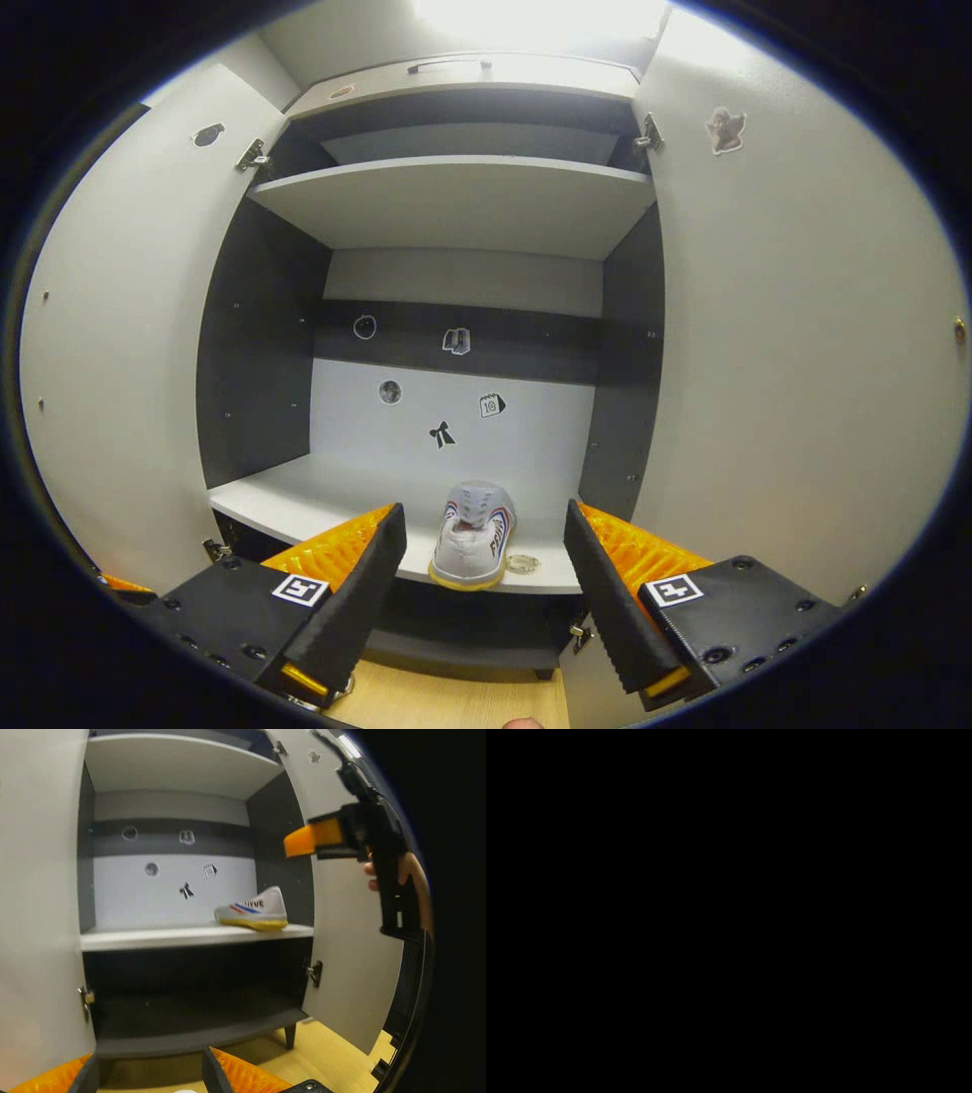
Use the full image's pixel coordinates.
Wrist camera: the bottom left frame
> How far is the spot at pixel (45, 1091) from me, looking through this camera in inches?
1.9 inches.
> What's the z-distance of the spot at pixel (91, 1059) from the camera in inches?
3.8 inches.
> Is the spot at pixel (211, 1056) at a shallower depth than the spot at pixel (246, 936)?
Yes.
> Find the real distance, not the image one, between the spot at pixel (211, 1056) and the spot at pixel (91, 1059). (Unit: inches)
3.0 inches.
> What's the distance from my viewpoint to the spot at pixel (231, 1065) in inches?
4.4 inches.
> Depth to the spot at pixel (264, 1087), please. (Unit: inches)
3.5 inches.
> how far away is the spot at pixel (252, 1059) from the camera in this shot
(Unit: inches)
19.2 inches.
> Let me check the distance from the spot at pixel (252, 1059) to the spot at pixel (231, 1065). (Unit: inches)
18.9 inches.
